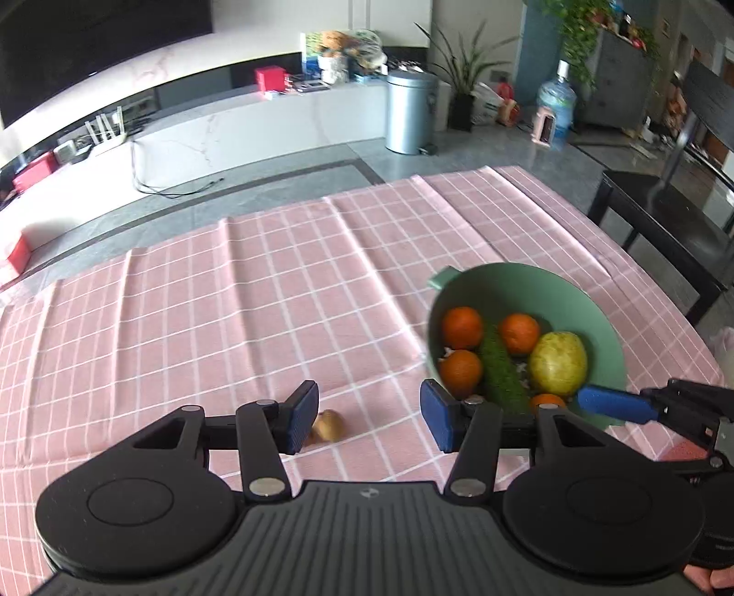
> Guess how far the surface at (255, 358) is from the lens. Roughly is fine.
34 centimetres
> Guess how far the surface at (201, 43) is from the lens. Roughly is fine.
112 centimetres
> Guess how far the surface at (595, 168) is from the lens. Roughly is fine.
170 centimetres
> Guess how far the surface at (361, 282) is from the lens. Roughly is fine.
42 centimetres
> Guess how far the surface at (368, 111) is from the lens. Roughly is fine.
154 centimetres
> Guess how far the surface at (548, 46) is from the lens. Roughly is fine.
174 centimetres
> distance camera the surface at (323, 244)
Roughly is fine.
47 centimetres
